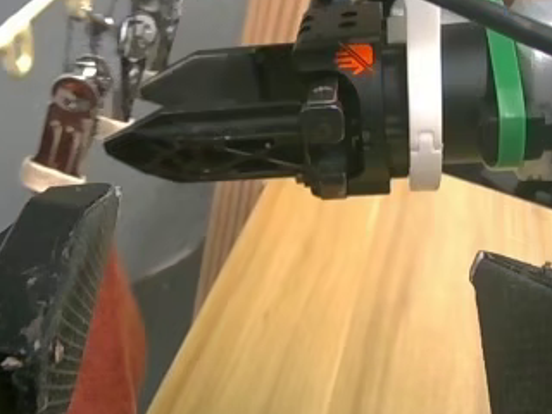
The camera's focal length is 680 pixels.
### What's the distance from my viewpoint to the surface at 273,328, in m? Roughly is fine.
0.50 m

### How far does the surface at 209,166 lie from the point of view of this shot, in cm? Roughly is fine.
24 cm

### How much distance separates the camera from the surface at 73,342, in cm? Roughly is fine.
8 cm

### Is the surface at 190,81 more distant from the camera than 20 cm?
Yep

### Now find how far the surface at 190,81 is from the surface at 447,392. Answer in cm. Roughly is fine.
30 cm

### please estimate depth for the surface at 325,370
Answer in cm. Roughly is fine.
46 cm

